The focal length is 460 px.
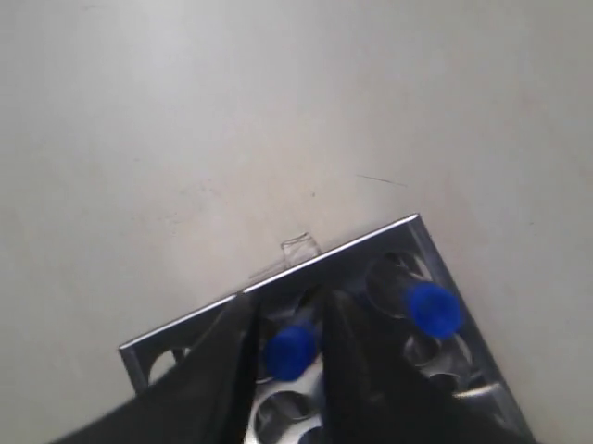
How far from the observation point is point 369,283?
5.79 inches

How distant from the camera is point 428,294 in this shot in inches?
4.47

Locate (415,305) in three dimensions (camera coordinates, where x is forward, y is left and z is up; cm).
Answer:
(11.3, -3.0, -2.5)

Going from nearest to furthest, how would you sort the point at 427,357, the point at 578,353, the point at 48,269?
the point at 427,357
the point at 578,353
the point at 48,269

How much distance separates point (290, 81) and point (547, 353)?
0.612 ft

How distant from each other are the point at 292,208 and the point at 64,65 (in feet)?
0.495

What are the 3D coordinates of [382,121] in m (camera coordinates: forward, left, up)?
(0.240, -0.045, 0.043)

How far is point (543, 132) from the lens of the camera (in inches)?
9.20

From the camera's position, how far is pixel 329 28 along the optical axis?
248 mm

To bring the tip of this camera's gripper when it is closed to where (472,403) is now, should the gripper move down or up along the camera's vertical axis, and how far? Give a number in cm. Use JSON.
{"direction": "down", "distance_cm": 2.9}

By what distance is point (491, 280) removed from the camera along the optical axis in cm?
22.7

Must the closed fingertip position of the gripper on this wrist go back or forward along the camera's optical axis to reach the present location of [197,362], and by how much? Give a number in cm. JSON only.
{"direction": "back", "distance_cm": 3.9}

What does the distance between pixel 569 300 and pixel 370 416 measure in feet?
0.654

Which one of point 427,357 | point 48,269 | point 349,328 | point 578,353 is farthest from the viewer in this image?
point 48,269

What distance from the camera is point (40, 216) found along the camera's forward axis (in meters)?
0.246

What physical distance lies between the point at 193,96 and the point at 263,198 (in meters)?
0.068

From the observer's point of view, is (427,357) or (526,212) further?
(526,212)

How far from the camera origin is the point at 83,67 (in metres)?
0.255

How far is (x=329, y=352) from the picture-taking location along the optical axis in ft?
0.327

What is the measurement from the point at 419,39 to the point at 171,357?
198mm

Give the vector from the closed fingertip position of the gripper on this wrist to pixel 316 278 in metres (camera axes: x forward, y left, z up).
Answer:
(0.027, -0.007, 0.007)

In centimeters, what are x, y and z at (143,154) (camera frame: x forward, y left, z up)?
(24.6, 8.2, 2.6)

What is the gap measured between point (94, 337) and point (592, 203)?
0.259 meters

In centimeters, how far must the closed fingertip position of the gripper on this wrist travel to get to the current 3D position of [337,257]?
3.4

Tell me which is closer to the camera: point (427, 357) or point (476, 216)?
point (427, 357)

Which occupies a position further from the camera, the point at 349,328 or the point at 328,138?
the point at 328,138

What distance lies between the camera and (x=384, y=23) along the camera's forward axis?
0.809ft
